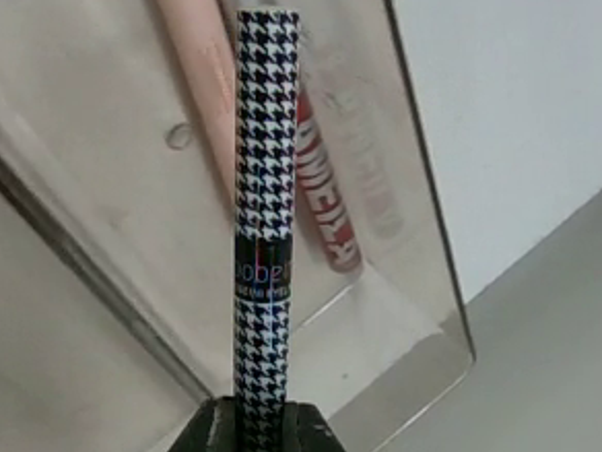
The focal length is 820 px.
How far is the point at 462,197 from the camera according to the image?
0.33 metres

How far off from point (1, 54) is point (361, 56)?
9.0cm

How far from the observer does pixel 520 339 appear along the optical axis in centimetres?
45.6

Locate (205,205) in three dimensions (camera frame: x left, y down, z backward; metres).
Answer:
(0.029, -0.006, -0.245)

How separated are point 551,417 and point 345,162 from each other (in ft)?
0.80

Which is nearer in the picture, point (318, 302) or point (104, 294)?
point (104, 294)

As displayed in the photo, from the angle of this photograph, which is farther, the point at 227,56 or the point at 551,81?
the point at 551,81

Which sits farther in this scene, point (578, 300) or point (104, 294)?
point (578, 300)

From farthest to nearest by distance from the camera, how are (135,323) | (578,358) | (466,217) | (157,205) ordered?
1. (578,358)
2. (466,217)
3. (135,323)
4. (157,205)

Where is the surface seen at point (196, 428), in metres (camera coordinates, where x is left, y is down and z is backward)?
(0.016, 0.031, -0.122)

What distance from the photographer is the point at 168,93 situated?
0.21m

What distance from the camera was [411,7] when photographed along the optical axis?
10.01 inches

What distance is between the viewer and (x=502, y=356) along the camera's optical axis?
0.45 m

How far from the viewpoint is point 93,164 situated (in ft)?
0.70

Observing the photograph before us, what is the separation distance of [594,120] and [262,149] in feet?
0.89

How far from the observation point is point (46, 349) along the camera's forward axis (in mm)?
239

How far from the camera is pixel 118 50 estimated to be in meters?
0.20

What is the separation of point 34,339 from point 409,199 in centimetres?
12.3

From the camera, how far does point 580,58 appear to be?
32.8 cm

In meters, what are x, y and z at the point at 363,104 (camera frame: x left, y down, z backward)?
(-0.017, -0.034, -0.235)

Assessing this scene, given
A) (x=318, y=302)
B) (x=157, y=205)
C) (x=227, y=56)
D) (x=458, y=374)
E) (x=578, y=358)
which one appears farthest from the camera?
(x=578, y=358)

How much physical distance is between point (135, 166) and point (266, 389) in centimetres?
10.2

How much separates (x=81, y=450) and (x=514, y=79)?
0.21 metres
